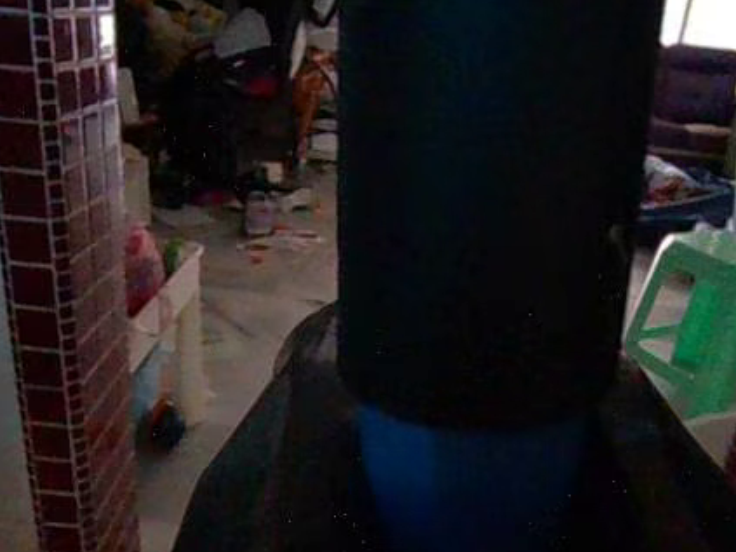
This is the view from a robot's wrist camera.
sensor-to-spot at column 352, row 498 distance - 2.4 in
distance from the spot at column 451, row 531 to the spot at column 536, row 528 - 0.3 in
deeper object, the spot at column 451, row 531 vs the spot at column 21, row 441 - The spot at column 21, row 441
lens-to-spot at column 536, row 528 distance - 2.5 in
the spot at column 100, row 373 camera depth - 33.2 in
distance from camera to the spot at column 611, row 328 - 2.5 in
